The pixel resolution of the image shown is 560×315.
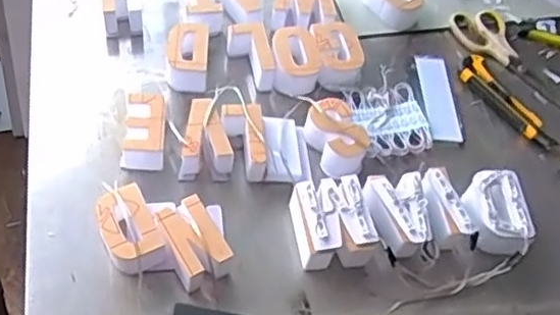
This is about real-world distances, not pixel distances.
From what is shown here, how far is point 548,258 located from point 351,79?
12.00 inches

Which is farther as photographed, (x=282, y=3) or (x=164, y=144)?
(x=282, y=3)

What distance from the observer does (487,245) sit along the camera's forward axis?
754 mm

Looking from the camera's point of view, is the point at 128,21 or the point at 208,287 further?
the point at 128,21

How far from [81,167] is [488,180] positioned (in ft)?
1.552

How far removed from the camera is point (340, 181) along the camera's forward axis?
0.764m

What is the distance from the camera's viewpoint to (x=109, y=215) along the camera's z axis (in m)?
0.686

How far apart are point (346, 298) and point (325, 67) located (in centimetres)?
29.2

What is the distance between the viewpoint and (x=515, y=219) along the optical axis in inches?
29.93

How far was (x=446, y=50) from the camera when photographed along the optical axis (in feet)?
3.147

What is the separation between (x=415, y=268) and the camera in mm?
757

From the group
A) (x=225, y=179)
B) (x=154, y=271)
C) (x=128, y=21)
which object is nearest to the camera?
(x=154, y=271)

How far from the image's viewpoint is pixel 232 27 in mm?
860

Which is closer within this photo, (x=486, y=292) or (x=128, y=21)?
(x=486, y=292)

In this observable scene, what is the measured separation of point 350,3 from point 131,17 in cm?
33.9

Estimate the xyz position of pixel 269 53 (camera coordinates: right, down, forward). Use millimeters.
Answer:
(-14, -142, 892)

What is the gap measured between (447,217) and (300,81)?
0.804 feet

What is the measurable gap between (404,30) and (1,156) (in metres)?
1.133

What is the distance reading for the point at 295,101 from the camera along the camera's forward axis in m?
0.844

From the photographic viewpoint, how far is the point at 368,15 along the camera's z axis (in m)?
0.966

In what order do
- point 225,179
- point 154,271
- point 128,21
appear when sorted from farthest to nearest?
1. point 128,21
2. point 225,179
3. point 154,271

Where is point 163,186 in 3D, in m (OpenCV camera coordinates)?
(-0.139, 0.034, 0.779)

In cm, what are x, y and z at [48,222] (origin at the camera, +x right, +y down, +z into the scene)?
(-26.3, 7.5, 72.5)
